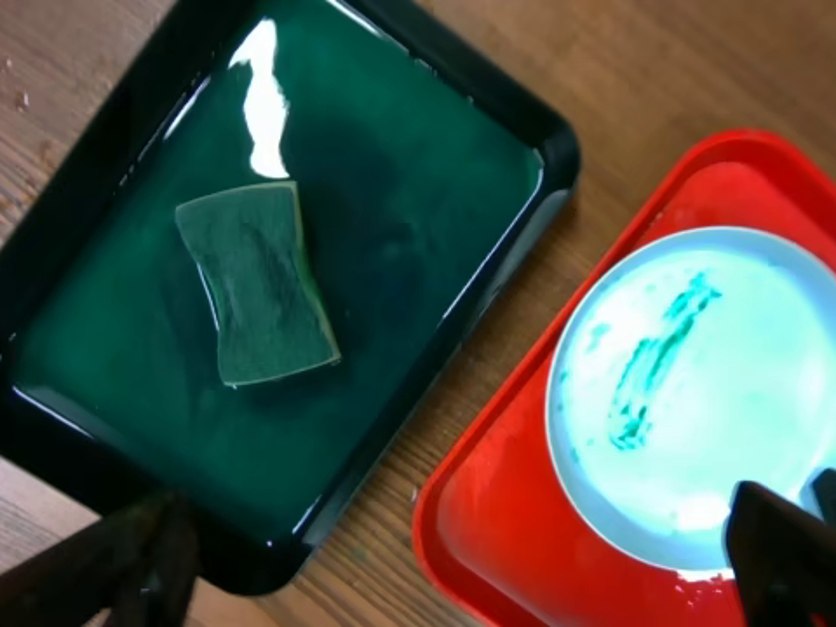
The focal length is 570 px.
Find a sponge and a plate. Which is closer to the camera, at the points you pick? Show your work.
Sponge: at (242, 223), depth ≈ 25.7 cm
Plate: at (714, 385), depth ≈ 31.5 cm
Depths: 25.7 < 31.5
Closer: sponge
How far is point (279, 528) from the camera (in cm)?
29.7
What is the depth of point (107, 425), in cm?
28.4
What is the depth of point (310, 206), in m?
0.286
